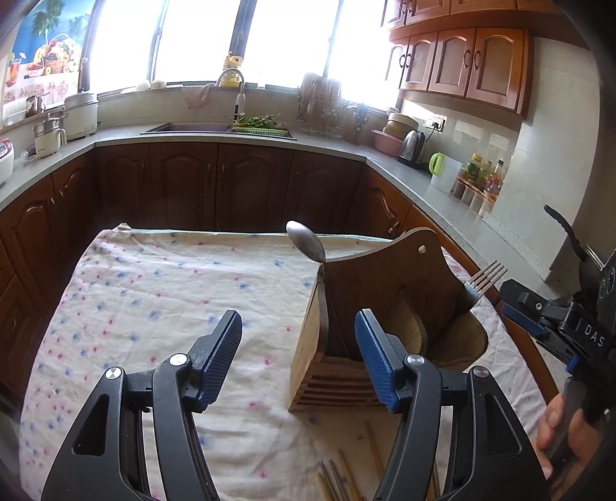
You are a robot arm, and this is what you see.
Give me the depth of the surface at (291, 115). In inches, please. Roughly is fine. Digits only.
Answer: 54
What's the z-distance of the surface at (254, 112) from the camera, in inches? Roughly is fine. Digits only.
Answer: 52
distance camera the surface at (242, 265)
In inches, please. Roughly is fine. Digits only.
Answer: 14
how far away is the surface at (199, 172) from the camera in this shot
In inches, please. Roughly is fine. Digits only.
Answer: 40
If I'm looking through this camera, how far away is the surface at (419, 177), in inches? Roughly is fine. Digits only.
Answer: 41
Looking at this photo, what's the depth of the surface at (434, 215), in inches? Roughly is fine. Digits only.
Answer: 26
Distance of the surface at (434, 215) relative to the surface at (199, 172), in inches? Roughly is fine. Digits only.
Answer: 40
